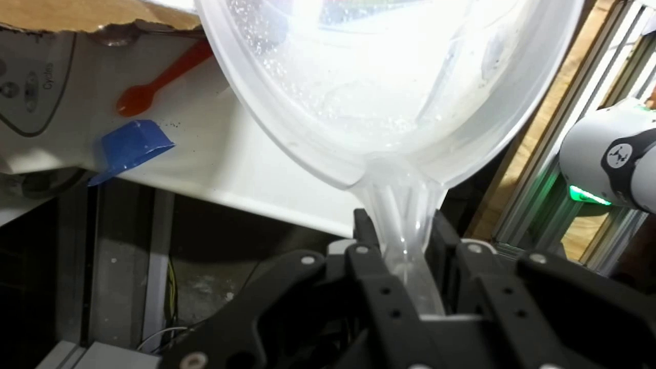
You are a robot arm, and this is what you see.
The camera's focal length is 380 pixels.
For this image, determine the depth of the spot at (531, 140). 26.4 inches
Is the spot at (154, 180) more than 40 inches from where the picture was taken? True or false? false
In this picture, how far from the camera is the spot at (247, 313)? 3.8 inches
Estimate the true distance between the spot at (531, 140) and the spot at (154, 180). 25.0 inches
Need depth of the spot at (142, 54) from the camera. 19.4 inches
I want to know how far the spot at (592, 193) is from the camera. 23.8 inches
